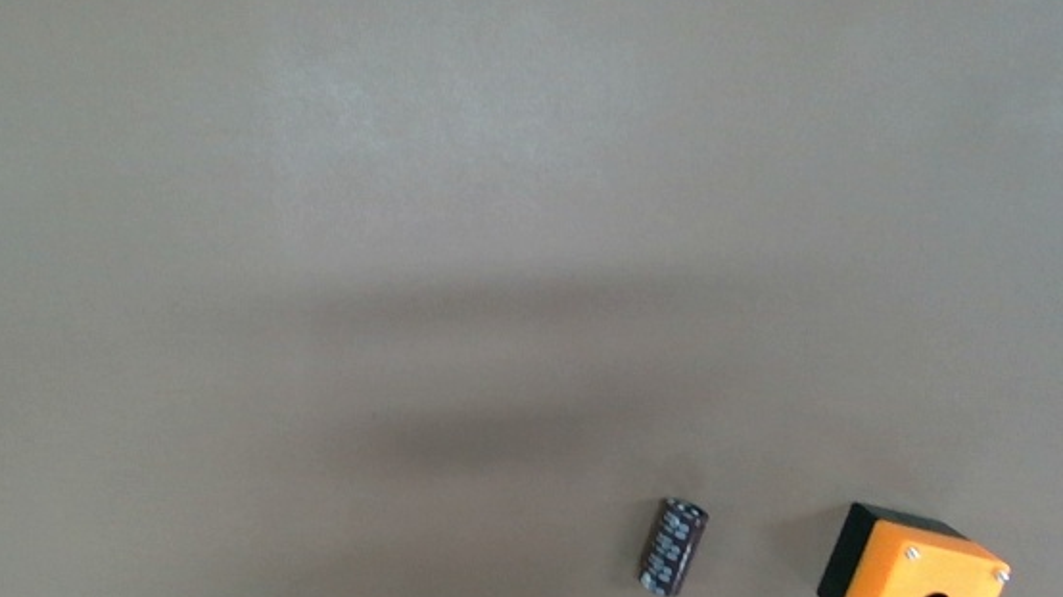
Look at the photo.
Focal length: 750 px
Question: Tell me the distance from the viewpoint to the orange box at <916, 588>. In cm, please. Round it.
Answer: Approx. 47 centimeters.

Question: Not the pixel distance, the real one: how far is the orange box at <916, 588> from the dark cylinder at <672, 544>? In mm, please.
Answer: Approx. 151 millimeters.

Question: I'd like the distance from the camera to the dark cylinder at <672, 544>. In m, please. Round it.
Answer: Approx. 0.50 meters.

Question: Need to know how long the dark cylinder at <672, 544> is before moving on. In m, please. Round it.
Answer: Approx. 0.07 meters.

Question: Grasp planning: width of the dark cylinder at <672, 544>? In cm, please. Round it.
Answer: Approx. 3 centimeters.

